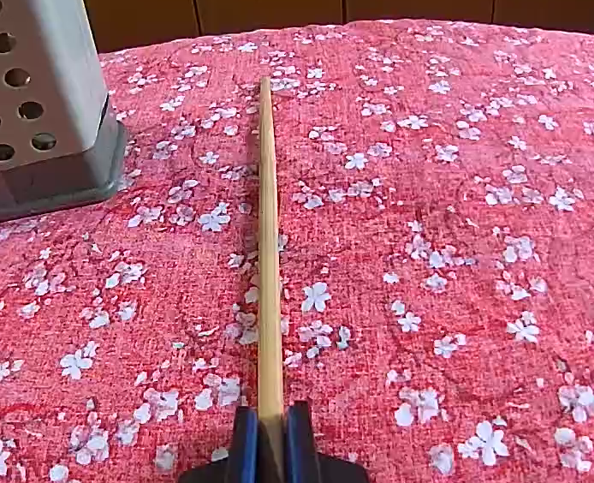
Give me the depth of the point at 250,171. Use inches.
Roughly 7.9in.
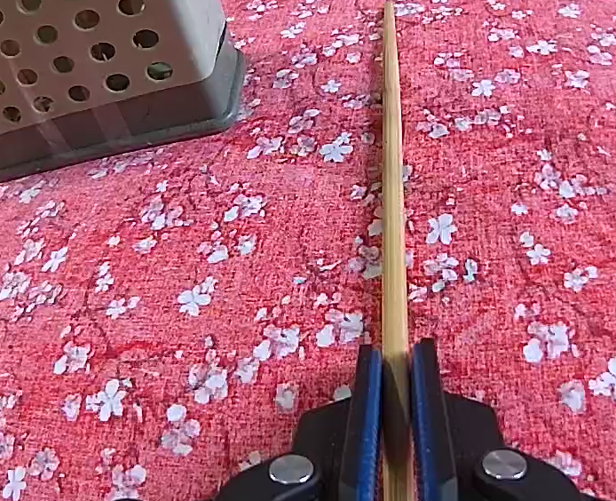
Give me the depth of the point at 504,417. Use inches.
Roughly 4.5in.
